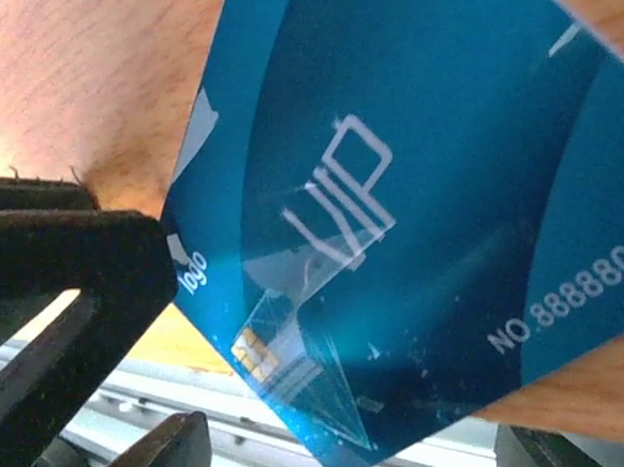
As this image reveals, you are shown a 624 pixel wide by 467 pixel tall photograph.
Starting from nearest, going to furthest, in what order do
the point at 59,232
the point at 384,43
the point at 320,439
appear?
the point at 384,43 → the point at 59,232 → the point at 320,439

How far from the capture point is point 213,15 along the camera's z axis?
6.8 cm

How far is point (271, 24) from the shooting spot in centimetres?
6.3

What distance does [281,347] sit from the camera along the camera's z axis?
0.312ft

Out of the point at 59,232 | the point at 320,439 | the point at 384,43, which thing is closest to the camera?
the point at 384,43

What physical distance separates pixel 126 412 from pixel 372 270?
0.566ft

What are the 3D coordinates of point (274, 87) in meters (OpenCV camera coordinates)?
(-0.004, -0.017, 0.067)

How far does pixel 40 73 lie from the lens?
104 millimetres

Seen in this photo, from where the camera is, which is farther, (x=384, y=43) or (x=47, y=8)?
(x=47, y=8)

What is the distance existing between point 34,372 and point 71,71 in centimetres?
4.8

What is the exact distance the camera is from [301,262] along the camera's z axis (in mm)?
80

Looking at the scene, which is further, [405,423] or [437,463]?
[437,463]

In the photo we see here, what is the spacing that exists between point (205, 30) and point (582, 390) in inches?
2.35

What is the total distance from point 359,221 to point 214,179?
26mm

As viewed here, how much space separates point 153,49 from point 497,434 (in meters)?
0.08

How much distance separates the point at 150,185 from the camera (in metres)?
0.10

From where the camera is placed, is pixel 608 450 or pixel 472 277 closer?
pixel 472 277

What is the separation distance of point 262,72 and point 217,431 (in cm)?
13.0

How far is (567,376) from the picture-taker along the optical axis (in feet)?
0.20

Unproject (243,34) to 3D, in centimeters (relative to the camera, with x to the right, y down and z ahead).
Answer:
(-0.8, -2.3, 6.6)

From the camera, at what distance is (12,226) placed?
0.08 meters

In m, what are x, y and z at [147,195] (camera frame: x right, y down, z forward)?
(-0.028, -0.006, 0.100)

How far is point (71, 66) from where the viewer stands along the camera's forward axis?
0.314 ft
